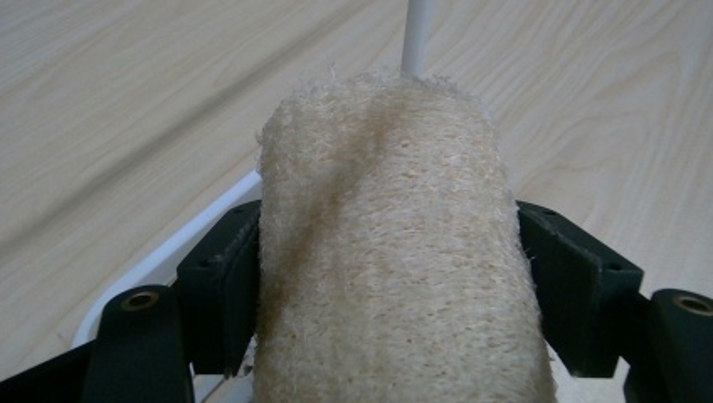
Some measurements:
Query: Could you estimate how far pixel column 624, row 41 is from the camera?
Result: 21.8 cm
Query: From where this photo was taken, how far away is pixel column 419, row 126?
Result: 6.2 cm
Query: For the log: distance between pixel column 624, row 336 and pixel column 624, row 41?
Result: 22.3 cm
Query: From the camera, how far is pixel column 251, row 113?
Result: 19.3 cm
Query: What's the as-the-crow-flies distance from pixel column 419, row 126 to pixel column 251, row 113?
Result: 15.1 cm
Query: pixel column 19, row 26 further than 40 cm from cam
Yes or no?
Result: No
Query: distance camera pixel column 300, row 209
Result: 6.2 cm
